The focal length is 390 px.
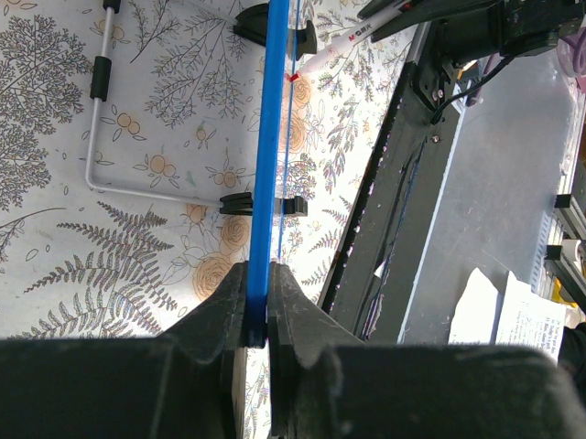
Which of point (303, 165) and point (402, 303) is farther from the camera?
point (402, 303)

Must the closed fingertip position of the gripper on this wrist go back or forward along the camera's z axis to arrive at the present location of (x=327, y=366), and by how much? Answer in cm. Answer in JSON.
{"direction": "back", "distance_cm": 11.6}

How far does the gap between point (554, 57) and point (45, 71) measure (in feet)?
2.941

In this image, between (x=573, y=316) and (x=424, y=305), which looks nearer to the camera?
(x=424, y=305)

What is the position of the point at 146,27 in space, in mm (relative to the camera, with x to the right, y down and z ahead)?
(-102, -134, 269)

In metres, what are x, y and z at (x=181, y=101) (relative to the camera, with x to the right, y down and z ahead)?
(-0.082, -0.087, 0.287)

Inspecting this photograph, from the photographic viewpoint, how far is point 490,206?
0.615 m

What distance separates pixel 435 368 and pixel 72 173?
0.847ft

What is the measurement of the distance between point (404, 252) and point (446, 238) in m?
0.098

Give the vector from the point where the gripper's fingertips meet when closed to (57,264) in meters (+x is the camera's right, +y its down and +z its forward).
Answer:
(-0.134, 0.008, 0.084)

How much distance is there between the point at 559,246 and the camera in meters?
0.767

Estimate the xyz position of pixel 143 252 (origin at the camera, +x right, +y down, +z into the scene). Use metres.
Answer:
(-0.104, 0.023, 0.268)

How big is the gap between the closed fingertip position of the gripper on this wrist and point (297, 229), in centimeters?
21.5

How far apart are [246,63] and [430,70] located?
0.271 m

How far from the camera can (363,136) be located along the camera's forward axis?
0.423m

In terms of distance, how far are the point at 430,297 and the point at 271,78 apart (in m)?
0.454

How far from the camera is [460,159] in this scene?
0.555 m

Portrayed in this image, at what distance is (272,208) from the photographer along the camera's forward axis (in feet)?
0.367

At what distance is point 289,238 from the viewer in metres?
0.357

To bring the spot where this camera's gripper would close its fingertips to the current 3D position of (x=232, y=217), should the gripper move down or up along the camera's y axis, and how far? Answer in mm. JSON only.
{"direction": "up", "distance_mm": 22}

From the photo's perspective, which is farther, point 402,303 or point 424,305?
point 424,305

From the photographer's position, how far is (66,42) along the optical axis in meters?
0.236

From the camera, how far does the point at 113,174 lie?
25.5 cm

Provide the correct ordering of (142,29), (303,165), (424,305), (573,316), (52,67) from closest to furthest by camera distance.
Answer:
(52,67) → (142,29) → (303,165) → (424,305) → (573,316)

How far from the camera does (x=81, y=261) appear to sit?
242 mm

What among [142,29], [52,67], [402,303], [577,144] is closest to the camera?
[52,67]

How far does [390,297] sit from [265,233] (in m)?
0.369
